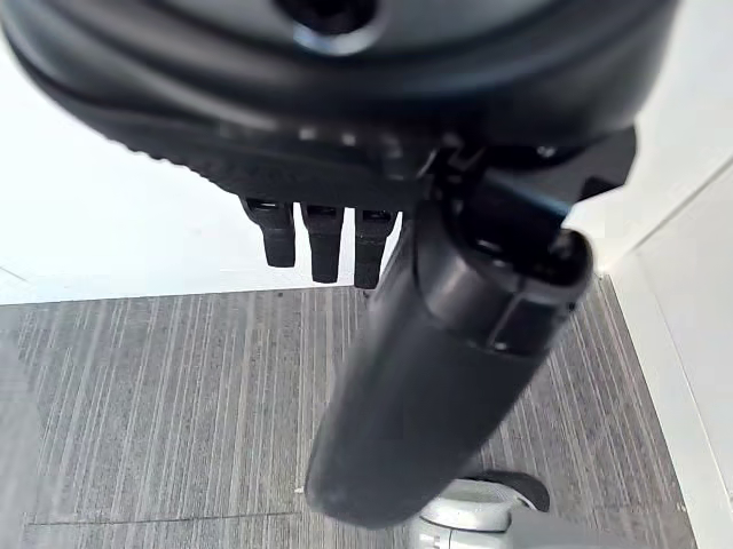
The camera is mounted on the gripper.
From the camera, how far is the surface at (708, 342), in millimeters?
About 511mm.
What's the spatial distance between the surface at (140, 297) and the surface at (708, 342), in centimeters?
About 98.4cm.
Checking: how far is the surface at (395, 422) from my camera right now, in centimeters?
About 7.2cm.
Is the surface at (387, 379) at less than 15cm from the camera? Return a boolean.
True
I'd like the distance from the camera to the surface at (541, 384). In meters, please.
About 0.636m.
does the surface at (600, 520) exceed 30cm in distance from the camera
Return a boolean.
True
